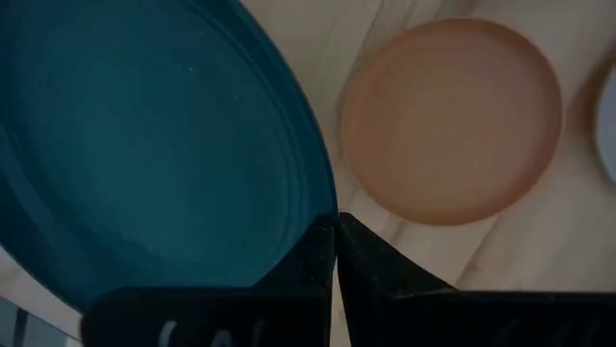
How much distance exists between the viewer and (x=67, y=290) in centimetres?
17.4

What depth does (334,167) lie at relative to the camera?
12.60 inches

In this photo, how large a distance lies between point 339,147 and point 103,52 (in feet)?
0.725

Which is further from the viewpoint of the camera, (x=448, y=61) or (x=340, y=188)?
(x=340, y=188)

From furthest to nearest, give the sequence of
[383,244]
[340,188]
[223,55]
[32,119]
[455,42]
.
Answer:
[340,188] → [455,42] → [32,119] → [223,55] → [383,244]

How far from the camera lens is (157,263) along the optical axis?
16.5cm

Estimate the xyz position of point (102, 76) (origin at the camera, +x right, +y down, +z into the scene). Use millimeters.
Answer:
(-89, -43, 132)

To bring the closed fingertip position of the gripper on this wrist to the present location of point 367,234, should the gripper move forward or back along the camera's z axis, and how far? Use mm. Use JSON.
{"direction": "back", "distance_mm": 23}

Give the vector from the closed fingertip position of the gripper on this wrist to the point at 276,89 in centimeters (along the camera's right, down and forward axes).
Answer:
(-2.3, -5.1, 0.5)

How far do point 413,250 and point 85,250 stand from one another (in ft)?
0.919

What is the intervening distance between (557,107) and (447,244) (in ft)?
0.517

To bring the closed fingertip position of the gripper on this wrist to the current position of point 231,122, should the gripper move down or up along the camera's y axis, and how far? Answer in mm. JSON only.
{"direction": "up", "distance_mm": 41}

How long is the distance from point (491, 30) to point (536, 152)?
4.59 inches

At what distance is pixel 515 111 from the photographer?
277 mm

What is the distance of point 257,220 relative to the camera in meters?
0.140

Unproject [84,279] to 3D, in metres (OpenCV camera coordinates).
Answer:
(-0.128, 0.058, 0.174)

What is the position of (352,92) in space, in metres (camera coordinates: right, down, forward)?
(0.041, -0.082, 0.300)

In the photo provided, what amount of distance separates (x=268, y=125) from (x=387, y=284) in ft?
0.261

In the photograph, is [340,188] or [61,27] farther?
[340,188]

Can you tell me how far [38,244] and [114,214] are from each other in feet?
0.169

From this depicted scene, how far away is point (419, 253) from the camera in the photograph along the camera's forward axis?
32.4cm

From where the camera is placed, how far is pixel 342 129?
1.017 feet

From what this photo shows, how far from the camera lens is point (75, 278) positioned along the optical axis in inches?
6.85

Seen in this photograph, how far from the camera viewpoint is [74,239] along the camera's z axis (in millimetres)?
171

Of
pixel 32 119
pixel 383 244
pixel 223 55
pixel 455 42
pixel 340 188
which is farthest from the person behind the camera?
pixel 340 188

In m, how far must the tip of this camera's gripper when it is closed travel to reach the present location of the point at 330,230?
0.021
